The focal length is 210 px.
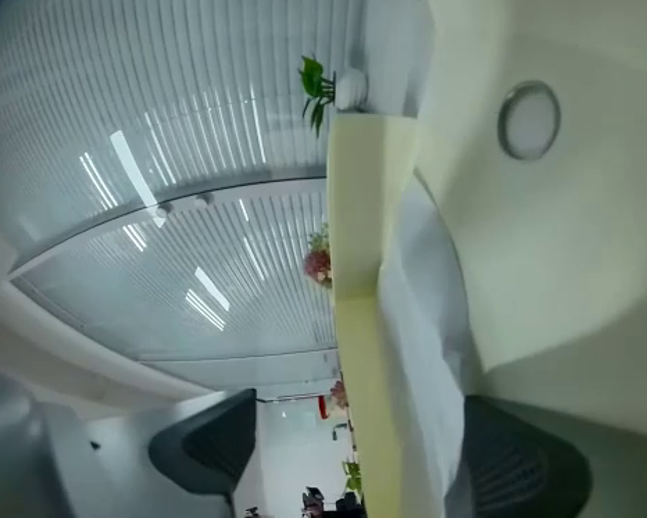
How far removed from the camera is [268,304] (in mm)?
804

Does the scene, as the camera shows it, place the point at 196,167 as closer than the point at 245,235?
Yes

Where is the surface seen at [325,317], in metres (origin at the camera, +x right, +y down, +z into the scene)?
(0.006, 0.262, 0.923)

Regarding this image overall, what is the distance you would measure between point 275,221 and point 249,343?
2.705 feet

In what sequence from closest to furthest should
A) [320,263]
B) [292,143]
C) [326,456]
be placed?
1. [320,263]
2. [292,143]
3. [326,456]

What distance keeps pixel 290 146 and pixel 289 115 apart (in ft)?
0.195

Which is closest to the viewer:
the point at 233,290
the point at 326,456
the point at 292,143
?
the point at 292,143

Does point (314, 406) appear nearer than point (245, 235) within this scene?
No

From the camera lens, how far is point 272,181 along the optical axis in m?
0.440

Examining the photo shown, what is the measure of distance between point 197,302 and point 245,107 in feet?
2.239

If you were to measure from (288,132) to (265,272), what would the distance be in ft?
1.365

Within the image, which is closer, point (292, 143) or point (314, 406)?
point (292, 143)

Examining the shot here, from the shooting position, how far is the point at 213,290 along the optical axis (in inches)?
27.97

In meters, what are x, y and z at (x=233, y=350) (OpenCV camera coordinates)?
(-0.543, 0.522, 1.141)

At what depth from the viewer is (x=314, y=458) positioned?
95.22 inches

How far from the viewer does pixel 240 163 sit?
42.1 centimetres

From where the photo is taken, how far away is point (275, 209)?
50.0 cm

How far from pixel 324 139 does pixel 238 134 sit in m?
0.164

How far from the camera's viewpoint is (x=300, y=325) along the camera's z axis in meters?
0.962

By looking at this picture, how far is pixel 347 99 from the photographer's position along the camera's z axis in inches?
10.05

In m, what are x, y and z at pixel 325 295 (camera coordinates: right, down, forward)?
(0.006, 0.137, 0.795)

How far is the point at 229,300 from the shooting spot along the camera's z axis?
76.3cm

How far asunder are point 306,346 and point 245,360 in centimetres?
46.2
